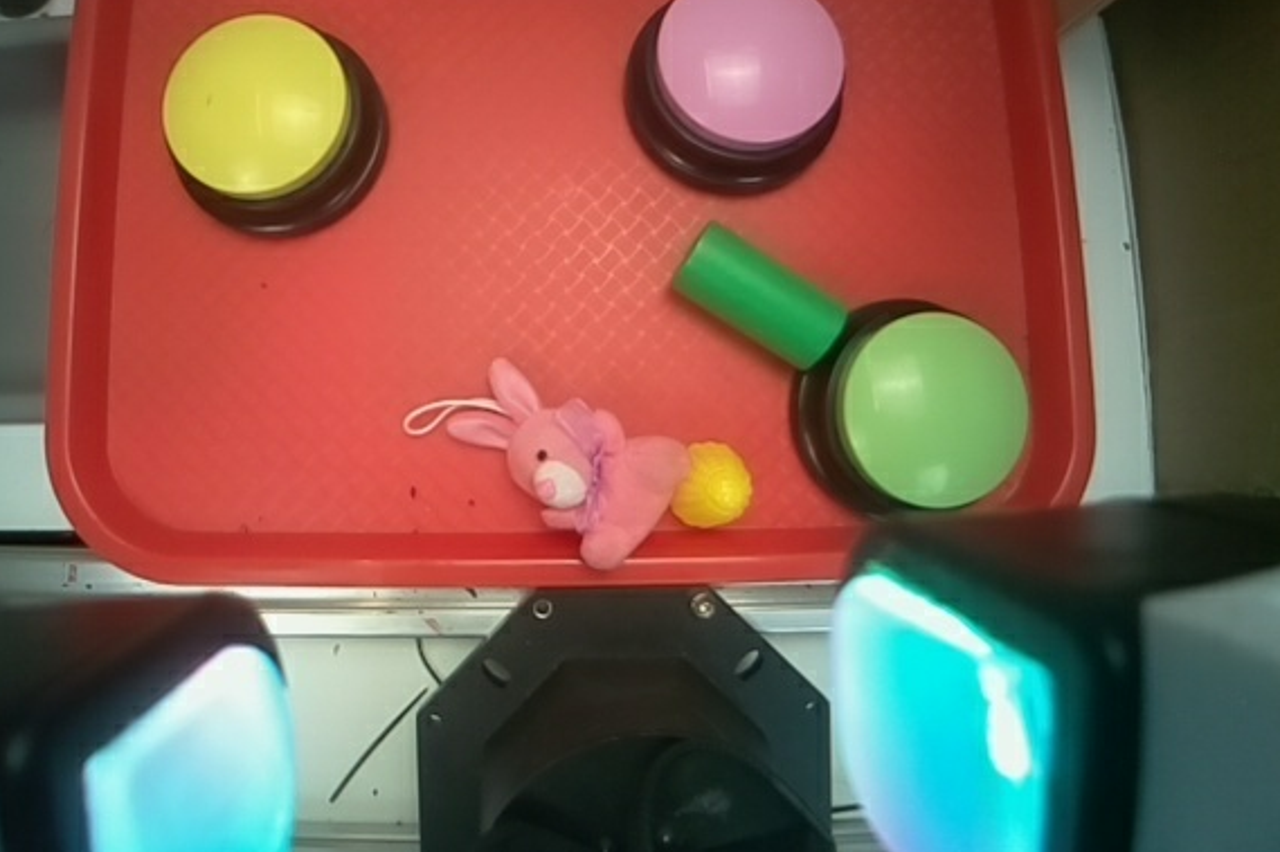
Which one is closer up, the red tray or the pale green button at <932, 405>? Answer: pale green button
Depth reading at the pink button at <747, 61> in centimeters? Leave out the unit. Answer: 27
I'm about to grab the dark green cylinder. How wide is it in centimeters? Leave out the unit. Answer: 3
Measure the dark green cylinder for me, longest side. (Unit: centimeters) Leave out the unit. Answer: 6
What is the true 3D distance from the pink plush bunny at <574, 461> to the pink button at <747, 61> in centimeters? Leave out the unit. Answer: 16
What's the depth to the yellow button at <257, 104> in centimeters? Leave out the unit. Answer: 27
